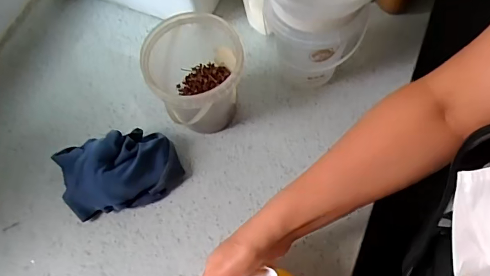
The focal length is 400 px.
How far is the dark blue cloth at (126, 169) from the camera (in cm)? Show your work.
Endpoints: (62, 196), (181, 163)
True span ≈ 16.2 cm
Apparent span = √((181 - 62)² + (196 - 163)²) = 123 px
Depth = focal length · true span / apparent span = 400 · 16.2 / 123 = 52.7 cm
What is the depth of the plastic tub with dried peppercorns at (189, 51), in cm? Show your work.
Endpoints: (192, 12), (193, 131)
True span ≈ 15.6 cm
Apparent span = √((193 - 192)² + (131 - 12)²) = 119 px
Depth = focal length · true span / apparent span = 400 · 15.6 / 119 = 52.4 cm
